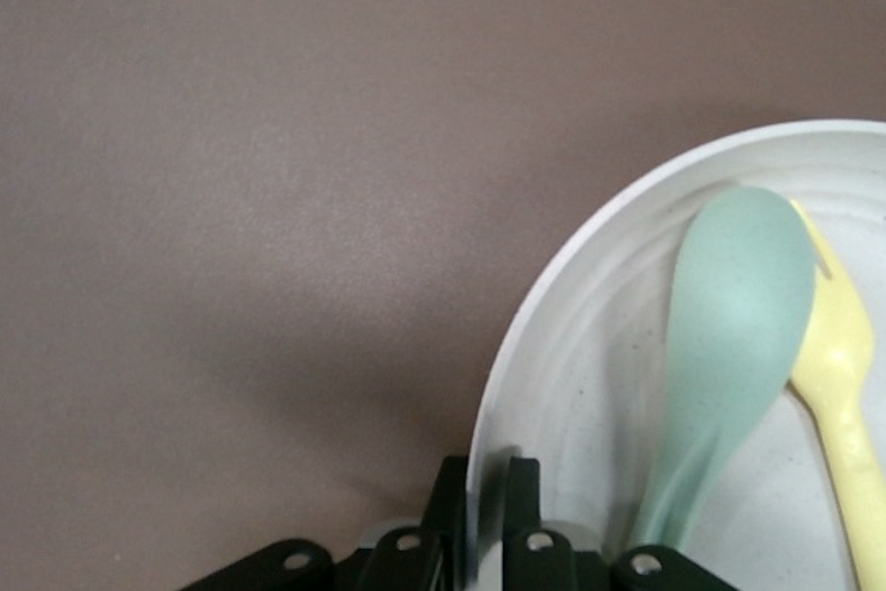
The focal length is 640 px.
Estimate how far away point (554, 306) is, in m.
0.160
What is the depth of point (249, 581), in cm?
10.7
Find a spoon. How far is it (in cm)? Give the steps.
Position in the image: (744, 274)
Opposite edges: (710, 491), (759, 189)
Apparent size = √((759 - 710)² + (491 - 189)²) = 306 px
Physical size ≈ 8.0 cm
Depth = focal length × physical size / apparent size = 640 × 8.0 / 306 = 16.7 cm
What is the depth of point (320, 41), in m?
0.174
